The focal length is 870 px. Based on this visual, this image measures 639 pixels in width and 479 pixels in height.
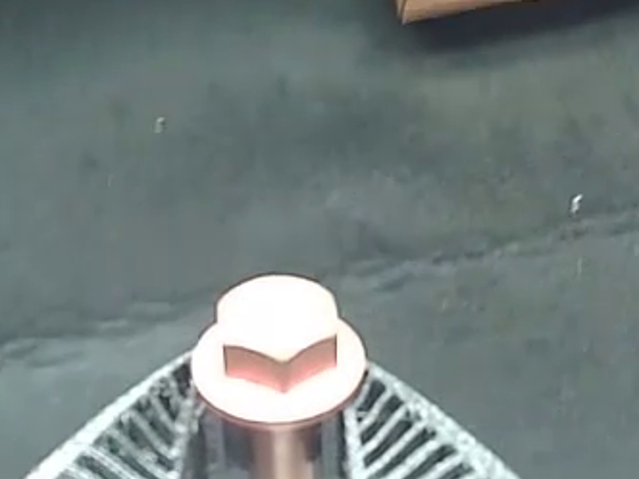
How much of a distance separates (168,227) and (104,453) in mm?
203

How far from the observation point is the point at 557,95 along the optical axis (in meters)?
0.32

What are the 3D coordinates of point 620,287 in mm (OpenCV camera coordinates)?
(106, 17, 304)

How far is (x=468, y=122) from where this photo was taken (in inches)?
12.47

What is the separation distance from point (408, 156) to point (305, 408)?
0.676ft

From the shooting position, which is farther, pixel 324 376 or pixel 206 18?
pixel 206 18

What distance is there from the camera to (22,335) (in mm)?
294

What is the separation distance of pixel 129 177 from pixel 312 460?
0.20 meters

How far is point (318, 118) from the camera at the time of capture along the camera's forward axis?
315 millimetres

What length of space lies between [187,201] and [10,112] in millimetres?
71

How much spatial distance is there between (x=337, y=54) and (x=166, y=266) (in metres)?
0.10

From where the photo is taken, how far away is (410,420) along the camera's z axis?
11.3 cm

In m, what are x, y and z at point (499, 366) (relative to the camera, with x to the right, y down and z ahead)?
(0.061, 0.043, 0.296)

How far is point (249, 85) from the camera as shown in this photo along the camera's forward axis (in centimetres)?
31.8

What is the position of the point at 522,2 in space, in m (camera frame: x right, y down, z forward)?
(0.078, -0.091, 0.336)

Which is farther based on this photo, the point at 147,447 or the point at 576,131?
the point at 576,131

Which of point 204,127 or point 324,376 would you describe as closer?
point 324,376

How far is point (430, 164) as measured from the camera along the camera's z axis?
311 millimetres

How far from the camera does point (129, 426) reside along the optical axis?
0.369 ft

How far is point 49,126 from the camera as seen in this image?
31.3cm

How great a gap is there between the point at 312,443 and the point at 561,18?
26.0 centimetres
